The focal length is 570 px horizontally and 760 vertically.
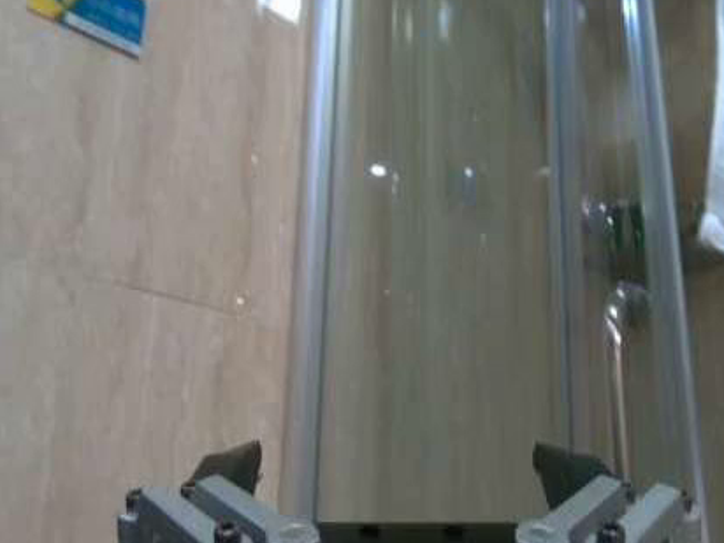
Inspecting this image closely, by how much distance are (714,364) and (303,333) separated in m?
0.870

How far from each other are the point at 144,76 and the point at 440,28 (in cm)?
35.6

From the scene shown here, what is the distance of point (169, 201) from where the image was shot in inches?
26.81

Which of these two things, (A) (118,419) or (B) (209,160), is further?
(B) (209,160)

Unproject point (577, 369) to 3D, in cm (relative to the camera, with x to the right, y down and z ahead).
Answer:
(16.7, 5.6, 44.1)

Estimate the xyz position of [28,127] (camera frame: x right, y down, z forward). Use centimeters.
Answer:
(-34.9, -11.4, 60.2)

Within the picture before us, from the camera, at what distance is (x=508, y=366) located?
50.2 centimetres

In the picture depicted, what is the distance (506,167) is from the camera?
21.36 inches

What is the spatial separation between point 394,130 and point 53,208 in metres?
0.393

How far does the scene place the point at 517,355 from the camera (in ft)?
1.620

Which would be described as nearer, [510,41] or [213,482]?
[213,482]

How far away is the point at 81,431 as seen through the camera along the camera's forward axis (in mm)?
588

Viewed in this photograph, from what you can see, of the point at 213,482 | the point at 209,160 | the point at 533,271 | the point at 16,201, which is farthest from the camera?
the point at 209,160

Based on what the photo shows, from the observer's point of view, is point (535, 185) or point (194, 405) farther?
point (194, 405)

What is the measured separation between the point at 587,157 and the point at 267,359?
1.402 feet

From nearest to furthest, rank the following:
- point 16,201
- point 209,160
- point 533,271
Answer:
point 533,271, point 16,201, point 209,160

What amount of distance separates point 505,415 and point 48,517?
44.2 cm

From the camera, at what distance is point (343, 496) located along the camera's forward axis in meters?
0.675

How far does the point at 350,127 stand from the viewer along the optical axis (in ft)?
2.598

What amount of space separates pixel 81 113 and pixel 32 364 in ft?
0.695

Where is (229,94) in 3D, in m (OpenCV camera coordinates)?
(-0.173, -0.175, 0.752)

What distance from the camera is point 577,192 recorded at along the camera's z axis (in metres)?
0.469

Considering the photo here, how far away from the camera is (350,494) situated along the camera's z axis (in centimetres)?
66.4
